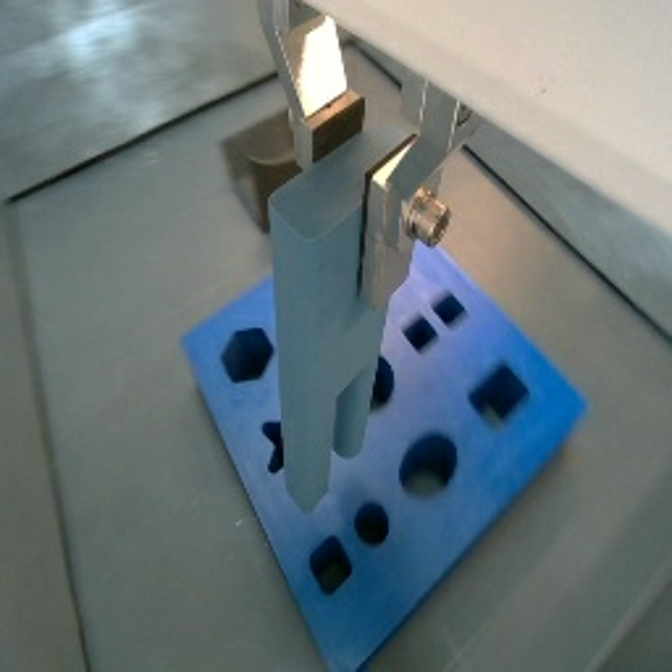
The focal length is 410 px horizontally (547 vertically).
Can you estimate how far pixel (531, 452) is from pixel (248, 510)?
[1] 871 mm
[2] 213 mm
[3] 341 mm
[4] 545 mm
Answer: 2
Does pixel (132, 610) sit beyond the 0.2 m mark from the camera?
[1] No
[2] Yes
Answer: 2
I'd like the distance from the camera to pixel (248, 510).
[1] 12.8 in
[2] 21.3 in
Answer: 1
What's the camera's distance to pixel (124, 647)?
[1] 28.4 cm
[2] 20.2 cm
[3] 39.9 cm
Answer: 1
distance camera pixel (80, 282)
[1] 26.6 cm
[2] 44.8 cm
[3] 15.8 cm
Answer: 2
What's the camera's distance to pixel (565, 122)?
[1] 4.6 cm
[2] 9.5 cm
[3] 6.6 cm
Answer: 3
